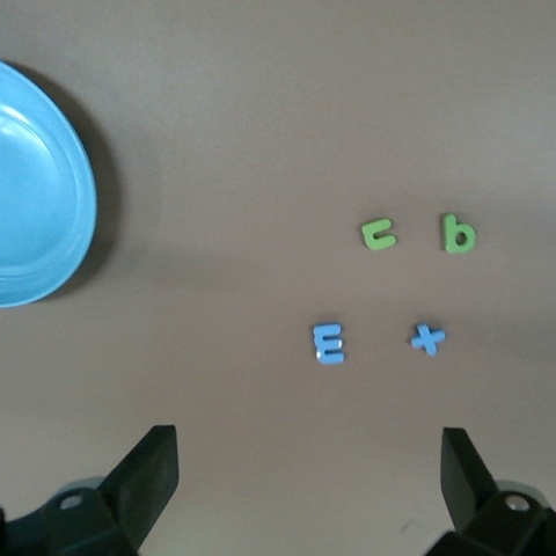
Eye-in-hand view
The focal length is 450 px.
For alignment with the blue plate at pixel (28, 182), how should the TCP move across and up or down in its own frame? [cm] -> left 24.2 / up 12.6
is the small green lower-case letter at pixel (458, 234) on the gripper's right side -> Yep.
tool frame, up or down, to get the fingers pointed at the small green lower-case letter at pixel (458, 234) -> up
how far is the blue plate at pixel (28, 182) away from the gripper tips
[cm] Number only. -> 34.5
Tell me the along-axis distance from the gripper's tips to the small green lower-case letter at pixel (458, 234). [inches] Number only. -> 8.7
